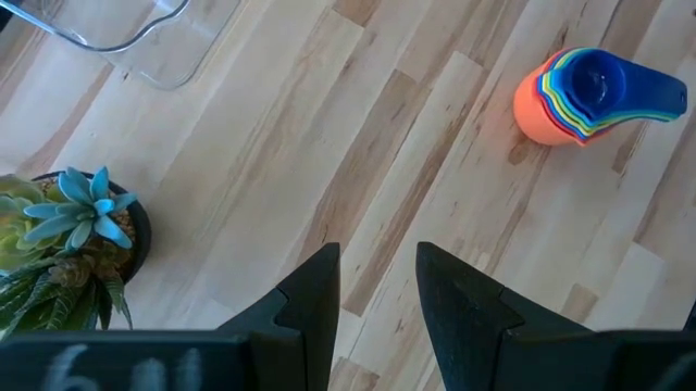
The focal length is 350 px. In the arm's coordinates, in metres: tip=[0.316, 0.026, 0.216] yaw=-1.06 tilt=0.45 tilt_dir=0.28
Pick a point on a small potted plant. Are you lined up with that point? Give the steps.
Small potted plant: pixel (65, 239)
Going straight down, the gripper lands at: (336, 240)
Gap right in the image ≈ -0.187 m
Gap up in the image ≈ 0.004 m
Image right, in the arm's axes = (cos(yaw), sin(yaw)) = (cos(-1.06), sin(-1.06)) = (0.489, -0.872)
Image up, in the arm's axes = (-sin(yaw), cos(yaw)) = (0.872, 0.489)
Move = gap right · image right + gap up · image up = -0.187 · (0.489, -0.872) + 0.004 · (0.872, 0.489) = (-0.088, 0.165) m
Target = tip + move = (0.316, 0.026) + (-0.088, 0.165) = (0.228, 0.191) m
Distance to move = √((-0.088)² + 0.165²) = 0.187 m
Lined up (within 0.02 m)? 0.187 ≥ 0.02, so no
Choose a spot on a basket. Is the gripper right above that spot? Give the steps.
Basket: pixel (120, 32)
Going straight down, the gripper lands at: (336, 240)
Gap right in the image ≈ -0.201 m
Gap up in the image ≈ 0.193 m
Image right, in the arm's axes = (cos(yaw), sin(yaw)) = (cos(-1.06), sin(-1.06)) = (0.489, -0.872)
Image up, in the arm's axes = (-sin(yaw), cos(yaw)) = (0.872, 0.489)
Move = gap right · image right + gap up · image up = -0.201 · (0.489, -0.872) + 0.193 · (0.872, 0.489) = (0.070, 0.270) m
Target = tip + move = (0.316, 0.026) + (0.070, 0.270) = (0.386, 0.296) m
Distance to move = √(0.070² + 0.270²) = 0.279 m
Lined up (within 0.02 m)? 0.279 ≥ 0.02, so no
